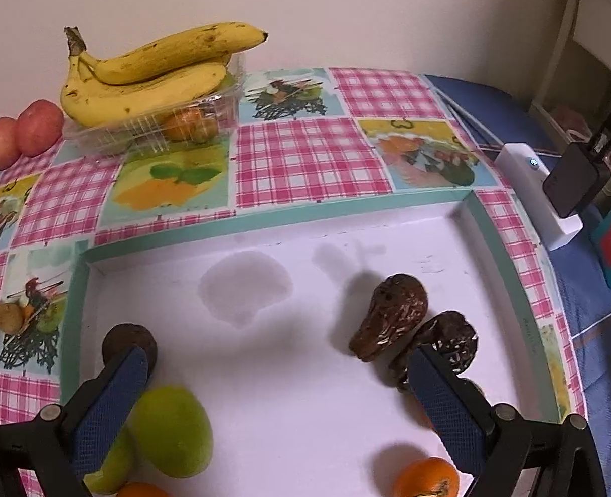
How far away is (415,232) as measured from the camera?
0.221 meters

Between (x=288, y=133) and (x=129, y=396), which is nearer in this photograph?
(x=129, y=396)

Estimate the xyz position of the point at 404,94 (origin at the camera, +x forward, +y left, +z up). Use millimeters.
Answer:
(342, -129, 194)

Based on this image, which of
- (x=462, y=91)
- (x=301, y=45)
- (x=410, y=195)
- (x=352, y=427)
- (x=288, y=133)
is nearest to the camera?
(x=352, y=427)

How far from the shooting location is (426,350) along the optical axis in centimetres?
9.8

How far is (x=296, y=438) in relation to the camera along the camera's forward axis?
5.85 inches

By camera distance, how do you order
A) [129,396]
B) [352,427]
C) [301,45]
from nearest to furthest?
[129,396] → [352,427] → [301,45]

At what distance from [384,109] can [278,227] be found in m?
0.221

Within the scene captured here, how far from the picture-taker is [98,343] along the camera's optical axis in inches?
6.68

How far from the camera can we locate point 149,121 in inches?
9.17

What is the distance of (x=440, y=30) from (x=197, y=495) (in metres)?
0.567

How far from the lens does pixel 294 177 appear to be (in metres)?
0.246

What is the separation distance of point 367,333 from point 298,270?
64 millimetres

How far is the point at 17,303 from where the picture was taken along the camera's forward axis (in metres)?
0.181

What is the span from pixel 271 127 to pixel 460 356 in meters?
0.266

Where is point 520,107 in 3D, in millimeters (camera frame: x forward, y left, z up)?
(385, -369, 237)

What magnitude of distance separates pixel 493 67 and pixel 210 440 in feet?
1.969

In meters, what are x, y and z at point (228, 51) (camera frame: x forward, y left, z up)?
(0.249, 0.069, 0.193)

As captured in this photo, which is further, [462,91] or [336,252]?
[462,91]

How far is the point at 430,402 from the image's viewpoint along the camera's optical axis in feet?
0.282

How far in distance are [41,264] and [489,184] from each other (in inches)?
16.58

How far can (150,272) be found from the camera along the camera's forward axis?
198 millimetres

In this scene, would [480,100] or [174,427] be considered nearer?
[174,427]
